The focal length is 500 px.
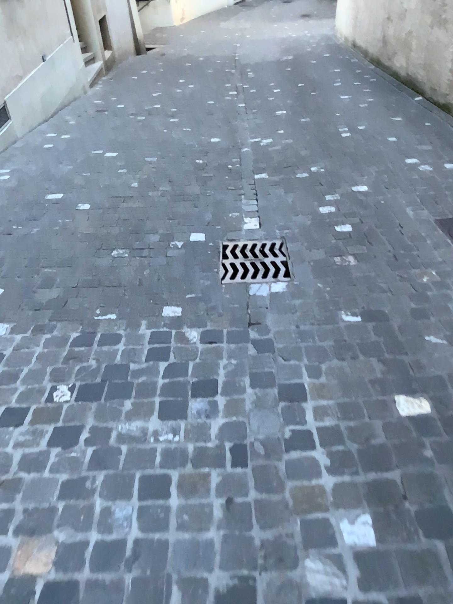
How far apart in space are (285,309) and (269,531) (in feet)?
3.61

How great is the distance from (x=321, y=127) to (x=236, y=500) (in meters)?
4.30

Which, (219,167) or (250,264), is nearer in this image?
(250,264)

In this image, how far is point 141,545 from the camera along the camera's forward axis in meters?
1.31

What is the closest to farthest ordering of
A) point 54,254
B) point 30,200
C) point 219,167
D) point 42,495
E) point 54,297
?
point 42,495 < point 54,297 < point 54,254 < point 30,200 < point 219,167

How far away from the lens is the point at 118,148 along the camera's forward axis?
478 cm

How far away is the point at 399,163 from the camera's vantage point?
12.8 ft

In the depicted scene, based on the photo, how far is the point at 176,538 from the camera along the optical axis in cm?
133

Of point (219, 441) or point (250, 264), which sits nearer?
point (219, 441)

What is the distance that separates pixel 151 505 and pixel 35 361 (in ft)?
2.91

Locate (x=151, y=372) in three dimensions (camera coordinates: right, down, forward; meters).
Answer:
(-0.29, 0.30, 1.94)

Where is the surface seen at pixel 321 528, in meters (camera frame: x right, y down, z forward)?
(0.25, 0.62, 1.34)

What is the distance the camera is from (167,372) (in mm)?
1935

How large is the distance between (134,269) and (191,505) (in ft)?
4.96

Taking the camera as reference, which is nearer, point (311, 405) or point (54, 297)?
point (311, 405)

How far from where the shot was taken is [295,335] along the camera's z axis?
82.5 inches

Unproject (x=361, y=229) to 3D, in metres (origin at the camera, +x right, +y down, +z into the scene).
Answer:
(0.79, -0.39, 2.93)

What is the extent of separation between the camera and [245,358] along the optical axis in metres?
1.99

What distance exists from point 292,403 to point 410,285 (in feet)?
3.16

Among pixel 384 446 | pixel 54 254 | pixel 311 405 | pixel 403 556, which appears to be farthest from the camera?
pixel 54 254

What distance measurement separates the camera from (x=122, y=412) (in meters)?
1.75

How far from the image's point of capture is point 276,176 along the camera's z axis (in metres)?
3.87

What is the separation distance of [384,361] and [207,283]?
983 millimetres
